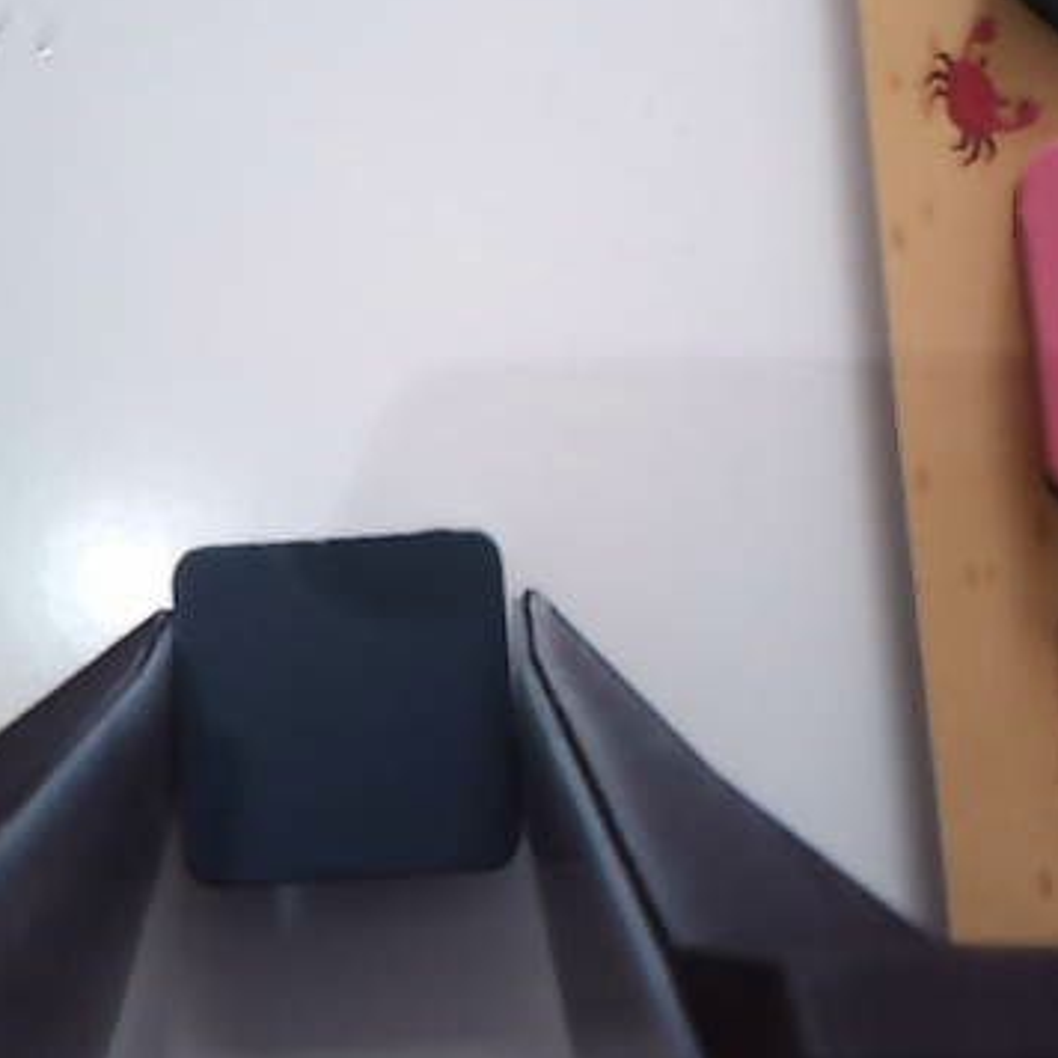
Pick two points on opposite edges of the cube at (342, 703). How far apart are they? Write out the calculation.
True size: about 2.9 cm
Opposite edges: (332, 538), (354, 876)
Apparent size = sqrt((354 - 332)^2 + (876 - 538)^2) = 339 px
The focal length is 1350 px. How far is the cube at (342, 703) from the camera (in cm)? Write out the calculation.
Distance = focal length * true size / apparent size = 1350 * 2.9 / 339 = 11.5 cm
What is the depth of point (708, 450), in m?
0.133
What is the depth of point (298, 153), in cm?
13.7
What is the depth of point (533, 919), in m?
0.130
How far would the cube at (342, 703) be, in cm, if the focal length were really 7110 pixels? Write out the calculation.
Distance = focal length * true size / apparent size = 7110 * 2.9 / 339 = 60.8 cm
